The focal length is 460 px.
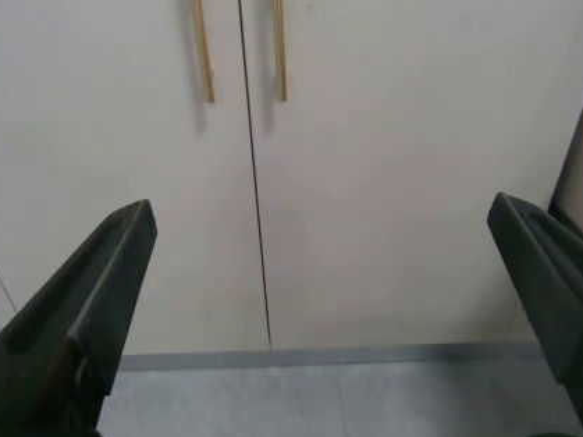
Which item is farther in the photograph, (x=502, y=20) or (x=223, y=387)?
(x=223, y=387)

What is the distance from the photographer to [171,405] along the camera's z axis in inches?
34.04

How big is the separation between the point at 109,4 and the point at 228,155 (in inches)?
8.28

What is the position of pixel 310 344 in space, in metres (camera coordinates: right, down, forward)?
(0.037, 0.228, 0.811)

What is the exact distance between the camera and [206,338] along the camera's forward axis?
2.617 ft

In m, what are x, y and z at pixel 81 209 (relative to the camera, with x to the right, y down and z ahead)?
(-0.292, -0.013, 0.629)

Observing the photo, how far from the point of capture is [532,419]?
32.12 inches

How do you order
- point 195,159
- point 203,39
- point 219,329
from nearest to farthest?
point 203,39
point 195,159
point 219,329

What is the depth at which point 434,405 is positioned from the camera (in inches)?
33.38

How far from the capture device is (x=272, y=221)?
0.65 metres

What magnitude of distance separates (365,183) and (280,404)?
494 millimetres

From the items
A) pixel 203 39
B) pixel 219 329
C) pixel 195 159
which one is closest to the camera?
pixel 203 39

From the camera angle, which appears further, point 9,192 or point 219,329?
point 219,329

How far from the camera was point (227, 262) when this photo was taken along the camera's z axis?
27.17 inches

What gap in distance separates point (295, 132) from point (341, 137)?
58 millimetres

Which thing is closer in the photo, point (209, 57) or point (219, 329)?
point (209, 57)

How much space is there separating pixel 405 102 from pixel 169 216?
0.35 m

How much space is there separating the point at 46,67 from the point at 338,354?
2.304ft

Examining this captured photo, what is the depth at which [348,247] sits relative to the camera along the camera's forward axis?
67.8cm

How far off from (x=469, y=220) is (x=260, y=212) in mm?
302

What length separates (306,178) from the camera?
60.6cm

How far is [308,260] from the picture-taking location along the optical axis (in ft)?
2.27

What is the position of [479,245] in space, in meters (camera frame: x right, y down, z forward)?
(0.287, 0.041, 0.681)
